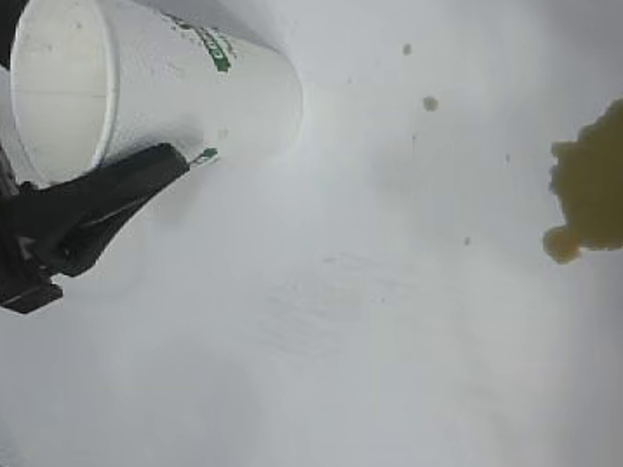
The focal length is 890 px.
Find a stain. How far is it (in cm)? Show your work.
Pixel: (602, 173)
Endpoints: (598, 248), (611, 106)
Size in the image = √((611 - 598)² + (248 - 106)²) = 143 px
Physical size ≈ 5.5 cm
Depth = focal length × physical size / size in the image = 890 × 5.5 / 143 = 34.2 cm
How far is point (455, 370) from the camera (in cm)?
40.3
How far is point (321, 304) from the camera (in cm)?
45.5
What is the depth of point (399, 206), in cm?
42.0
